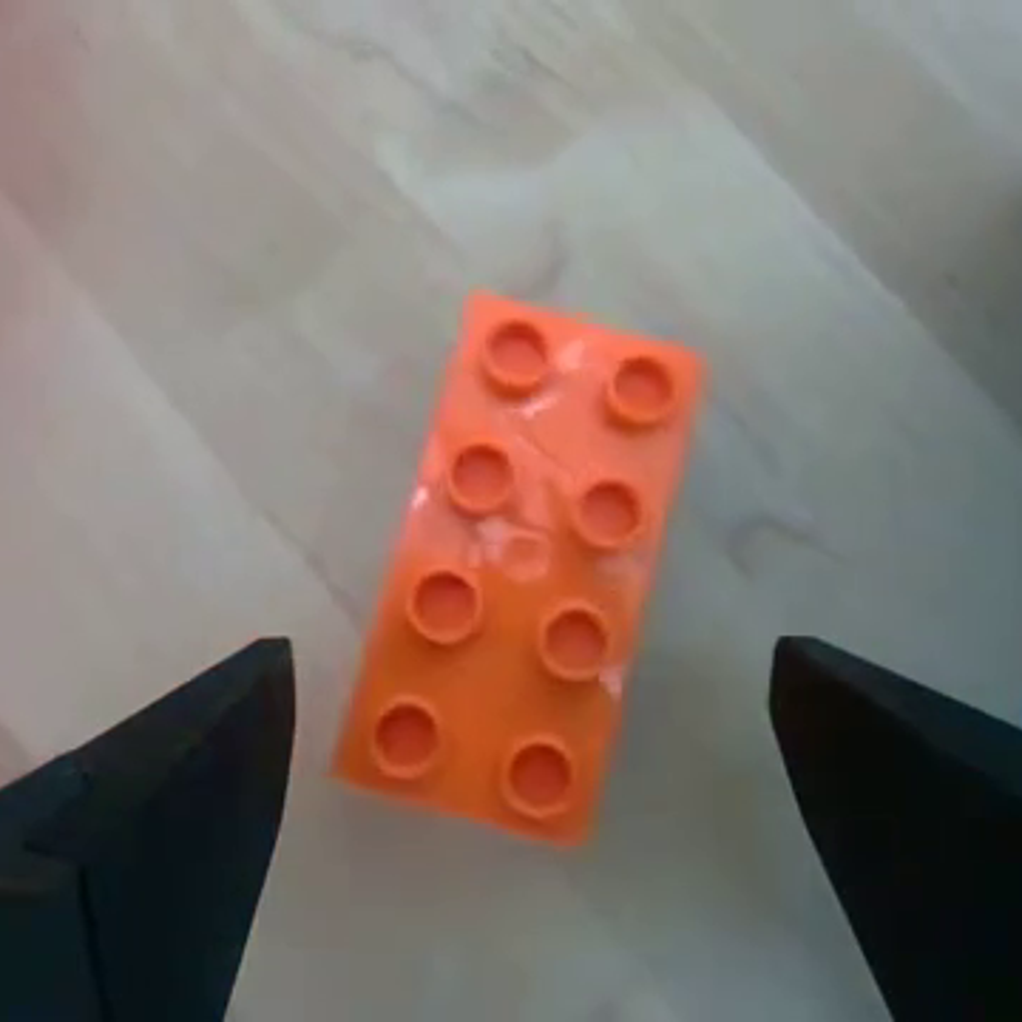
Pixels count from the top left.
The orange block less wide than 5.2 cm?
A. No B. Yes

B

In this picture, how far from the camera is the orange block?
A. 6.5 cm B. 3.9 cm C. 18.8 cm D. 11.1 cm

D

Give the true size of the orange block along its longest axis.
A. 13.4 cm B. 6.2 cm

B

